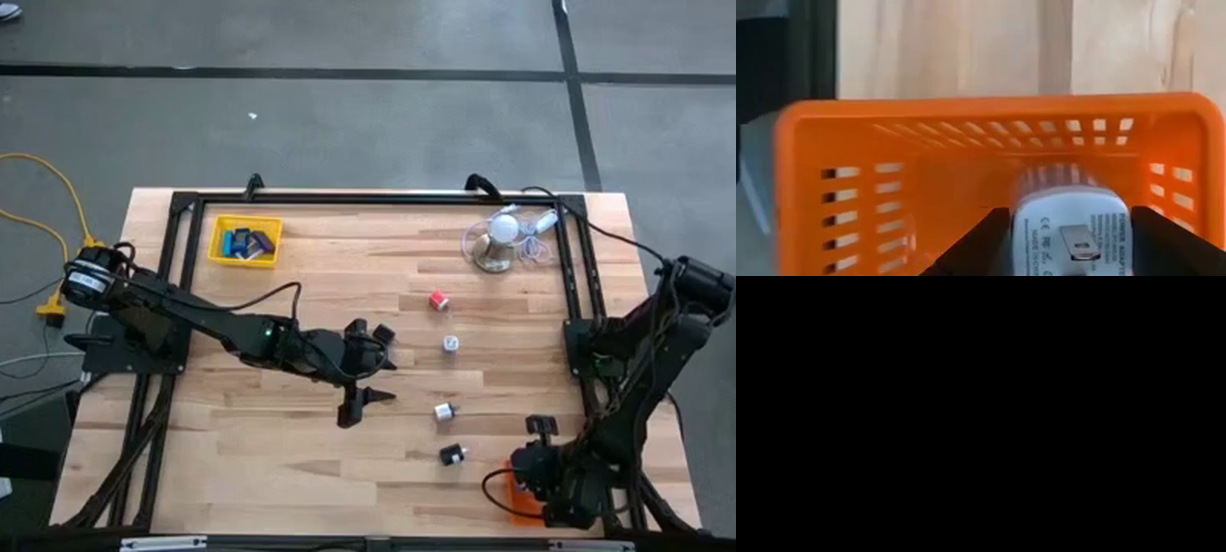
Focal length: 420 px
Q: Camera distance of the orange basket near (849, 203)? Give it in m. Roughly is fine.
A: 0.14 m
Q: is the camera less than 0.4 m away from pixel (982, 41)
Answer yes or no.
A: Yes
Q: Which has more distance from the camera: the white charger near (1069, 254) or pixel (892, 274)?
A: Pixel (892, 274)
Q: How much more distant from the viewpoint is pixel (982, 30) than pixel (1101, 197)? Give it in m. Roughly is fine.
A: 0.07 m
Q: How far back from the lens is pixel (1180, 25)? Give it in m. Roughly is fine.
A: 0.15 m
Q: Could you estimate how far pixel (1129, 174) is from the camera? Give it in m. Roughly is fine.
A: 0.15 m
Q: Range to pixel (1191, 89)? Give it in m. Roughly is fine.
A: 0.15 m
